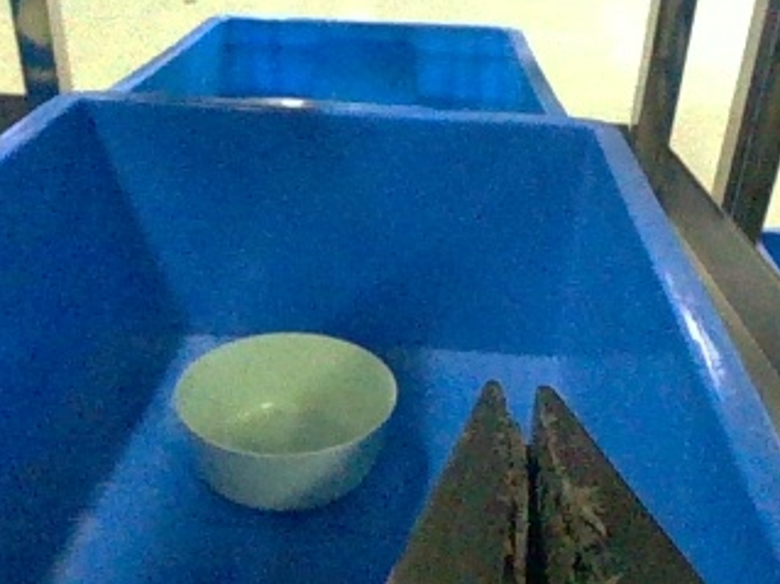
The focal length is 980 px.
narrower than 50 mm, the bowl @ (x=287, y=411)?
no

